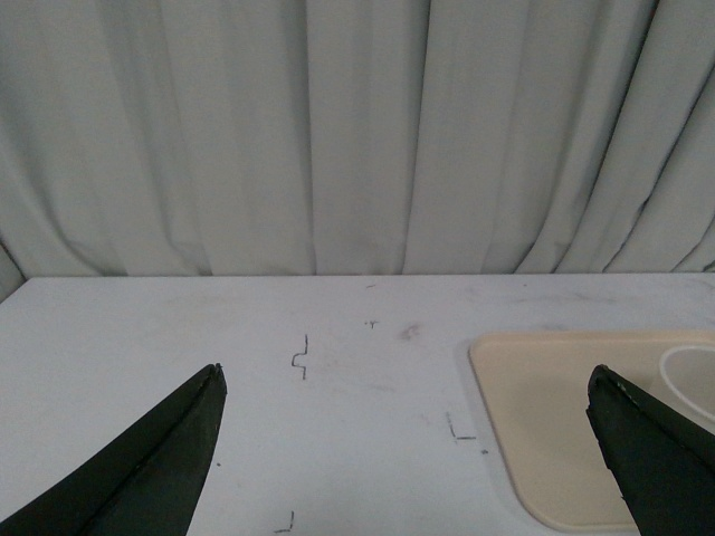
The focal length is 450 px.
Estimate the real-world distance between the spot at (511, 142) and the spot at (441, 513).
=> Around 0.385 m.
Is the spot at (441, 513) nearer than 0.48 m to the camera or not? Reply YES or NO.
=> YES.
ok so the spot at (26, 93) and the spot at (369, 510), which one is further away from the camera in this shot
=> The spot at (26, 93).
Depth reading at the spot at (164, 323)?
=> Around 0.529 m.
